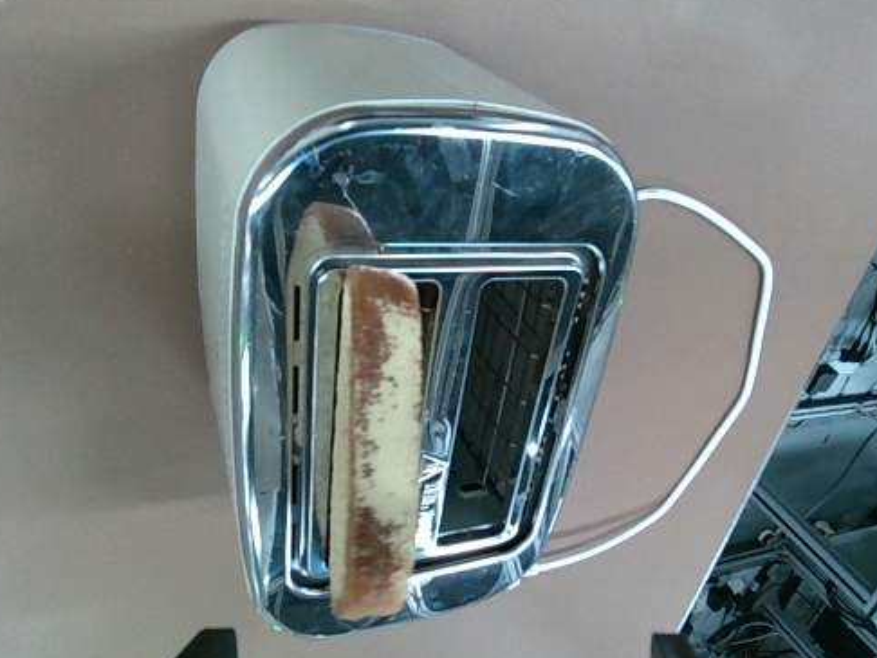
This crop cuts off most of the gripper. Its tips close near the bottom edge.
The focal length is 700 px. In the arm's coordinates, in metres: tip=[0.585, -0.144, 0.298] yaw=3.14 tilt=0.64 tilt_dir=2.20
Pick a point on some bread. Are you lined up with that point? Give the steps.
Bread: at (376, 435)
Where the gripper would land if lowered vertically: (399, 536)
Offset right in the picture ≈ -0.001 m
Offset up in the picture ≈ 0.031 m
Picture right, in the arm's axes = (cos(yaw), sin(yaw)) = (cos(3.14), sin(3.14)) = (-1.000, 0.002)
Picture up, in the arm's axes = (-sin(yaw), cos(yaw)) = (-0.002, -1.000)
Move = offset right * picture right + offset up * picture up = -0.001 * (-1.000, 0.002) + 0.031 * (-0.002, -1.000) = (0.001, -0.031) m
Target = tip + move = (0.585, -0.144) + (0.001, -0.031) = (0.586, -0.175) m
Length of the move = sqrt(0.001^2 + (-0.031)^2) = 0.031 m
Lined up (within 0.02 m)? 0.031 >= 0.02, so no
